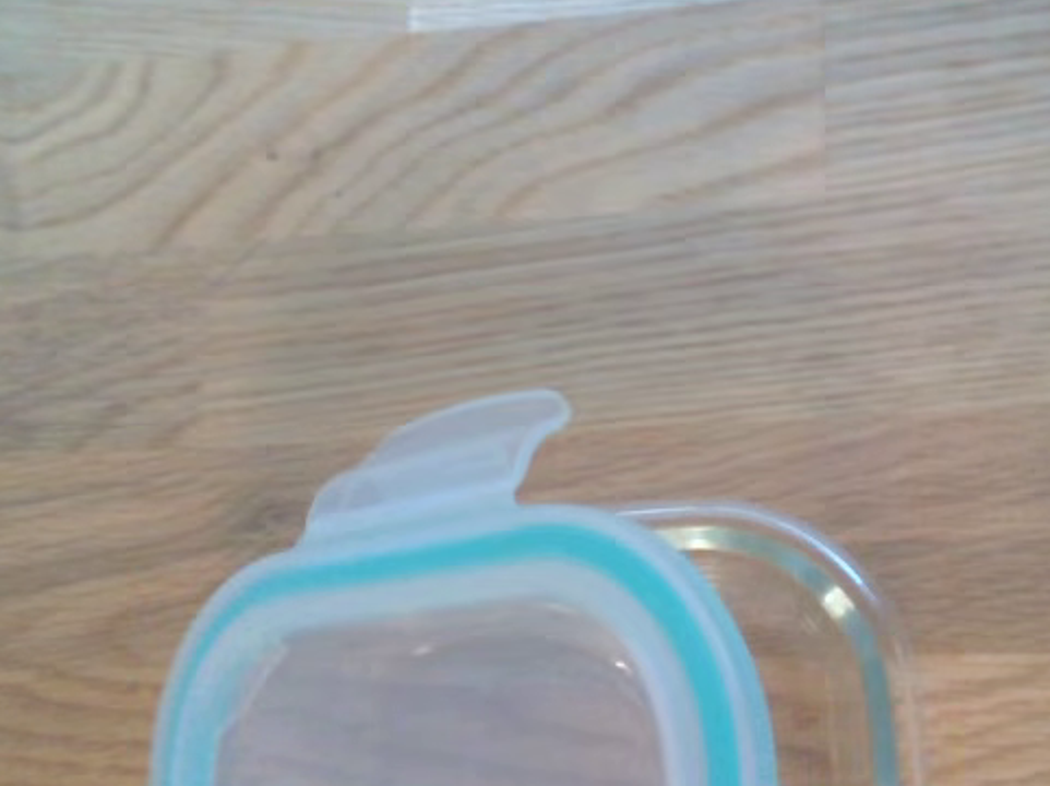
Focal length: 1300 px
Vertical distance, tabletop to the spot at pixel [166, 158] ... 0 centimeters
